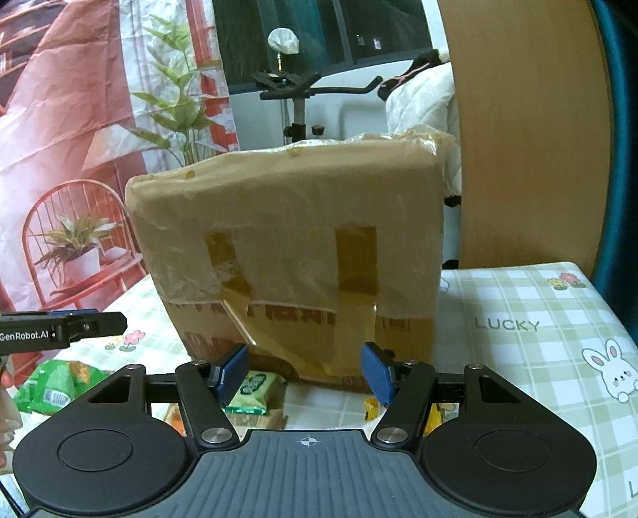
Which is closer to where the photo was taken from, the surface at (128, 67) or the surface at (251, 138)?
[A] the surface at (128, 67)
[B] the surface at (251, 138)
A
Please identify which of the surface at (534, 197) and the surface at (322, 155) is nearest the camera.
[A] the surface at (322, 155)
[B] the surface at (534, 197)
A
If I'm looking through this camera, how far away is the surface at (239, 364)?
[A] 5.0 cm
[B] 10.9 cm
B
What distance is the surface at (465, 195) from the camera at?
[A] 53.3 cm
[B] 96.6 cm
A
Camera distance of the surface at (505, 469)?
[A] 2.6 cm
[B] 8.8 cm
[C] 5.8 cm
[D] 3.9 cm
D
The surface at (465, 195) from the surface at (239, 364), distance?
[A] 86.9 cm
[B] 129.3 cm
[C] 58.5 cm
[D] 192.2 cm
C
